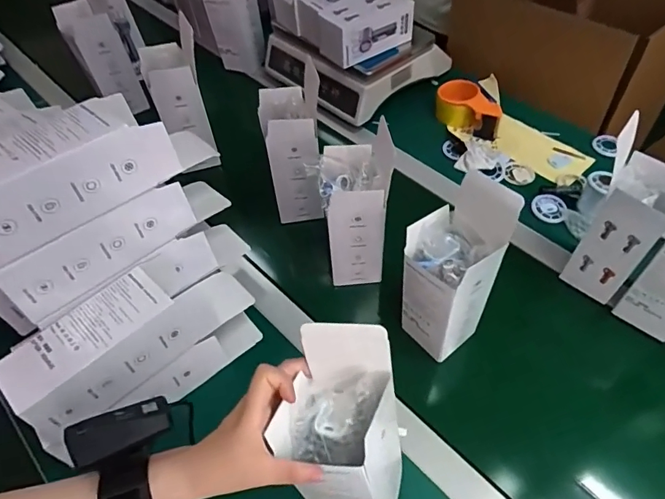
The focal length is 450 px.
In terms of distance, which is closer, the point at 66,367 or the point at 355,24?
the point at 66,367

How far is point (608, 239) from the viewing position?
0.531 metres

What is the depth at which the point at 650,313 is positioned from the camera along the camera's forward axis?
55.0 centimetres

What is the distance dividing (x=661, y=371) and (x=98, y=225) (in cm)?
73.7

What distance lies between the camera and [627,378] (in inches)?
25.24

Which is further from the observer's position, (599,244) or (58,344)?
(599,244)

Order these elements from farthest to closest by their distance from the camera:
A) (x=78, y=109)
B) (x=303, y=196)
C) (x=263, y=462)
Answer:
(x=303, y=196), (x=78, y=109), (x=263, y=462)

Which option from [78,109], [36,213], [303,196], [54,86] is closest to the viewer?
[36,213]

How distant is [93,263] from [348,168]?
0.304 m

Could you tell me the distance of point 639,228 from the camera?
19.35 inches

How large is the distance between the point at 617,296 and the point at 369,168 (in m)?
0.373

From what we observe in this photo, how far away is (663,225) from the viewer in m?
0.476

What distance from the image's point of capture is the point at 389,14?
30.79 inches

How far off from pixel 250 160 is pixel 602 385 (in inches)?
43.46

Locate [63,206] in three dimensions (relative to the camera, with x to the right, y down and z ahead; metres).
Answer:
(-0.251, -0.040, 0.449)

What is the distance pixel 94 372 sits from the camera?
464 mm

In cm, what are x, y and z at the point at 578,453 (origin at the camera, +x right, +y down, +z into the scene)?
(46.7, 38.7, 82.7)

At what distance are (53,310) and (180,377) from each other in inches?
6.01

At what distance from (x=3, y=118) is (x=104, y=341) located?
328mm

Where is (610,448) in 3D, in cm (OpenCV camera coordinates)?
(49.5, 35.3, 77.0)

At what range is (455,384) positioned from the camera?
2.411 ft

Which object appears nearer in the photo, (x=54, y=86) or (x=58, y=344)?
(x=58, y=344)

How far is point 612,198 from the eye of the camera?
49.8cm
